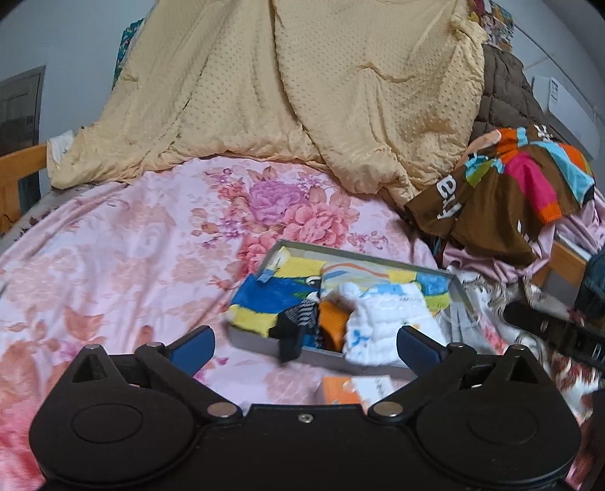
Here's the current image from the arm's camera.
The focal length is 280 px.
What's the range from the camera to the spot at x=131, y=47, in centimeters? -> Roughly 65.5 centimeters.
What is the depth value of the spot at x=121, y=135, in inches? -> It's roughly 24.0 inches from the lens.
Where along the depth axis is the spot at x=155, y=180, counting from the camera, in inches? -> 20.9 inches or so.
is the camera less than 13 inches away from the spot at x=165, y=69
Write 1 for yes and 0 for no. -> 0
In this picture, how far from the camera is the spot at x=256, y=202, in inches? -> 22.4 inches, roughly.
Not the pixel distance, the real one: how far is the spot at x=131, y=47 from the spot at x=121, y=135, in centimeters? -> ~44.5 centimeters
